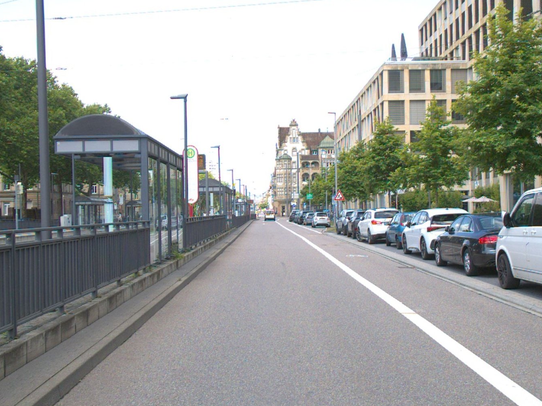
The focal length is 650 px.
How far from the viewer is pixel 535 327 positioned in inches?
347

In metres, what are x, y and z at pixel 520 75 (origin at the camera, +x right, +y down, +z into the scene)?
(8.53, -4.14, 22.23)

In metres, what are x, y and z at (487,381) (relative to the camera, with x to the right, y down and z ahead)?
(2.01, 1.59, 6.03)

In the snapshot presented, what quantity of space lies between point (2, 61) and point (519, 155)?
38916 mm

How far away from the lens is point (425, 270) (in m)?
17.8

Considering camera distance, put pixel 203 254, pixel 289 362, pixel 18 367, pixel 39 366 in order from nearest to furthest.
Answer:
pixel 18 367 < pixel 39 366 < pixel 289 362 < pixel 203 254

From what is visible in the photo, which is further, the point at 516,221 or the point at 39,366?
the point at 516,221

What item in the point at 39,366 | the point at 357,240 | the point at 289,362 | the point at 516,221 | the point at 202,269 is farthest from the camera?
the point at 357,240

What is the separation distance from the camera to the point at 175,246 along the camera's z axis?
16.0 metres

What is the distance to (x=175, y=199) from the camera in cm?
1690

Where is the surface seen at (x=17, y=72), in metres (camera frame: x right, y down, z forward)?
(-22.76, -11.13, 59.18)

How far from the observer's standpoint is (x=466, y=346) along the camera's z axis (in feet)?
25.1

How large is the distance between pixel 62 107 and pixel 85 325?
190 ft

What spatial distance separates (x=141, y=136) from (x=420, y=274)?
7.91 meters

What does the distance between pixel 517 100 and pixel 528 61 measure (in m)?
1.46

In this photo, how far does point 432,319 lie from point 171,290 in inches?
189

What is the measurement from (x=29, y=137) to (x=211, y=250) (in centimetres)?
3837

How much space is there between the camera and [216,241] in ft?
91.5

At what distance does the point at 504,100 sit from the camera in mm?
23363

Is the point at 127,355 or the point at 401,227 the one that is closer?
the point at 127,355

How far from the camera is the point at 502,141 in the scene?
22101mm

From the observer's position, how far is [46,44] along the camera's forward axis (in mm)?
7681

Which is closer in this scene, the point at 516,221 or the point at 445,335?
the point at 445,335
